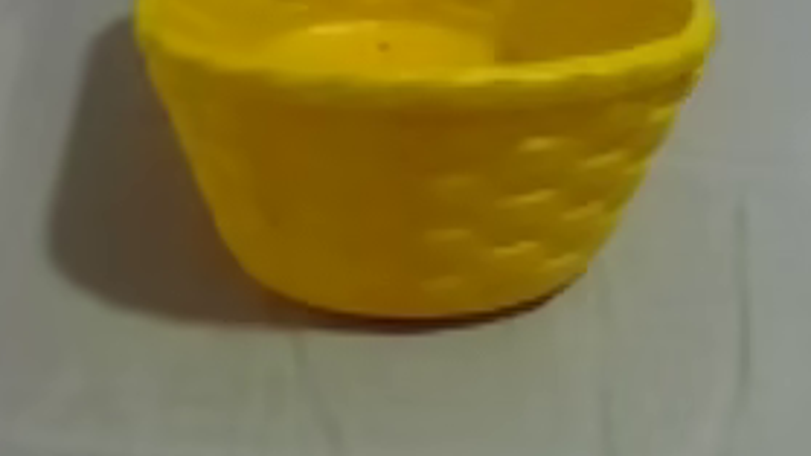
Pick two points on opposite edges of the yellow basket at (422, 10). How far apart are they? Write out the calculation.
Physical span ≈ 17.2 cm
Edge pixels: (149, 63), (699, 63)
Span in pixels = 699 - 149 = 550 px
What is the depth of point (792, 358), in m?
0.412
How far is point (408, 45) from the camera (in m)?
0.529
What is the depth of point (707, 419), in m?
0.386
